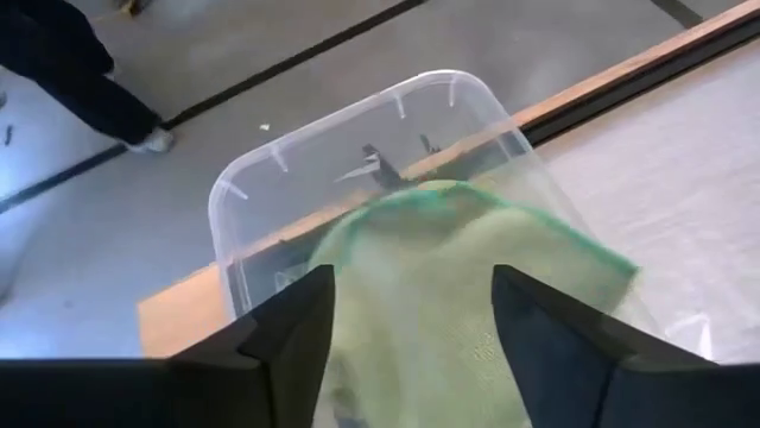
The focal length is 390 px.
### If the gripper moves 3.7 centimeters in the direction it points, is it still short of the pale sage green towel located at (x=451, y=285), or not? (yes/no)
Yes.

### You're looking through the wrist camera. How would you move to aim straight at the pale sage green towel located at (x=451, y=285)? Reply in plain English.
Go 2.4 centimeters right and 4.2 centimeters down.

